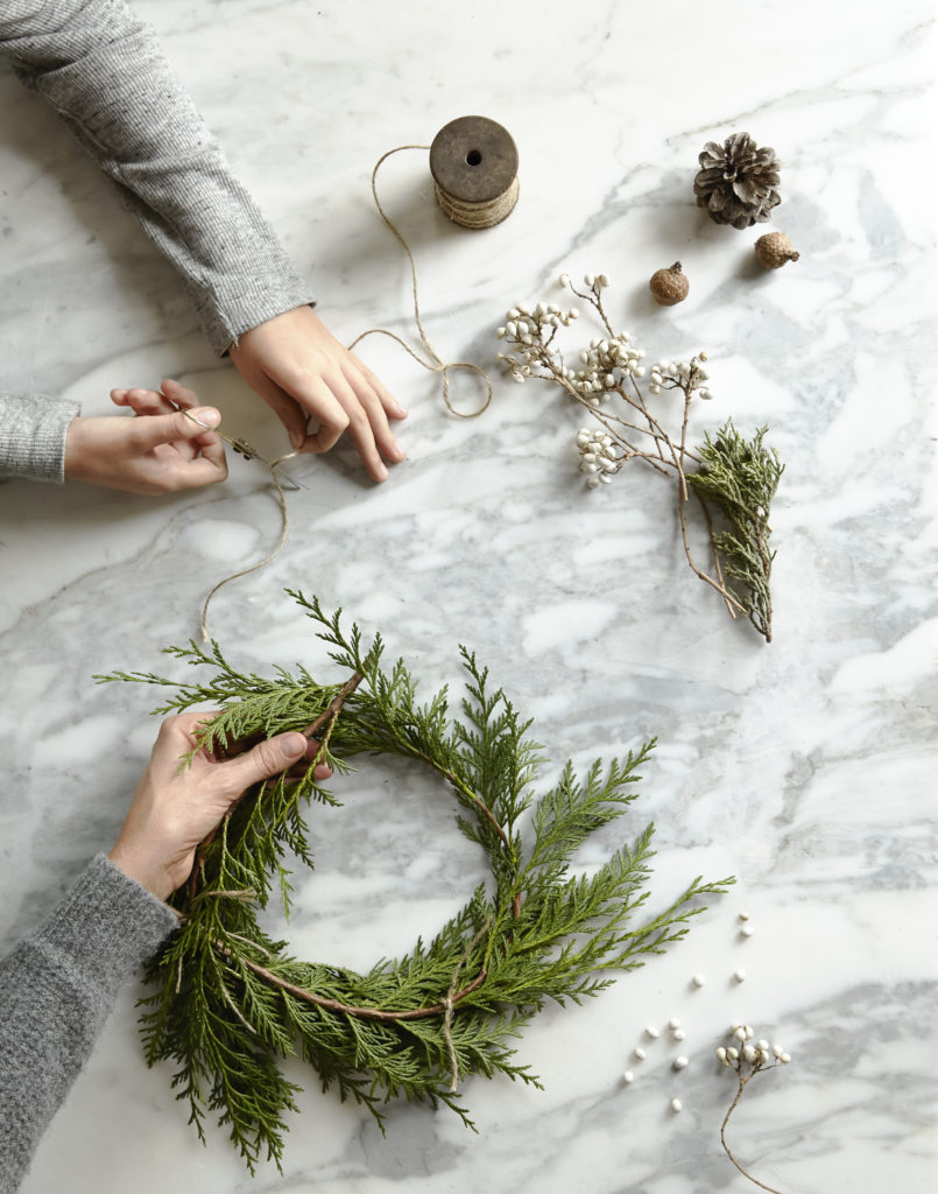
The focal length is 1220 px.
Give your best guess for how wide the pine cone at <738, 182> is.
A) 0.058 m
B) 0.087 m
A
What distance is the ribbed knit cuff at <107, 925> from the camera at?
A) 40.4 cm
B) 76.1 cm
B
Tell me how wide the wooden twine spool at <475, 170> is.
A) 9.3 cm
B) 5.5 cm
B
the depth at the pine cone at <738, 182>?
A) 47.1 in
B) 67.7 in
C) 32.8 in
C
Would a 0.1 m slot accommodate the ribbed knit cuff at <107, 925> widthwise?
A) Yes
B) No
A
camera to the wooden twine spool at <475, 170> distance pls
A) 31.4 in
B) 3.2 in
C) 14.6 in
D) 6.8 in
A
